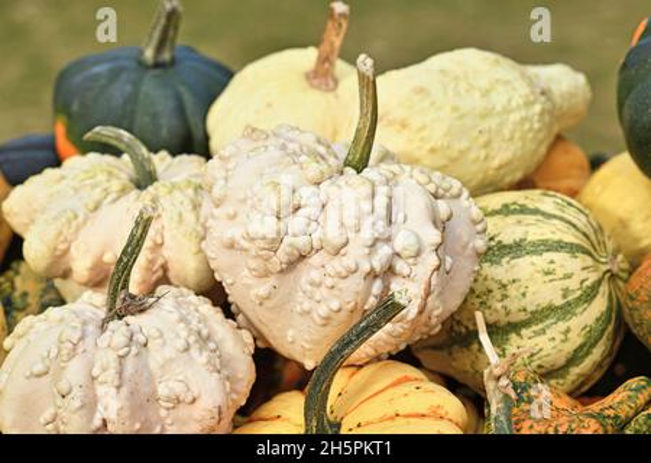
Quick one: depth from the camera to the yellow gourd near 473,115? around 65.2 centimeters
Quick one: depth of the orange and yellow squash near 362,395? around 56.3 centimeters
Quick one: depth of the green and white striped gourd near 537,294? around 59.6 centimeters
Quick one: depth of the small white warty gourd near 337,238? around 53.2 centimeters
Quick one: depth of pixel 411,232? around 54.0 centimeters
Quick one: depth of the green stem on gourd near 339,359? around 52.3 centimeters
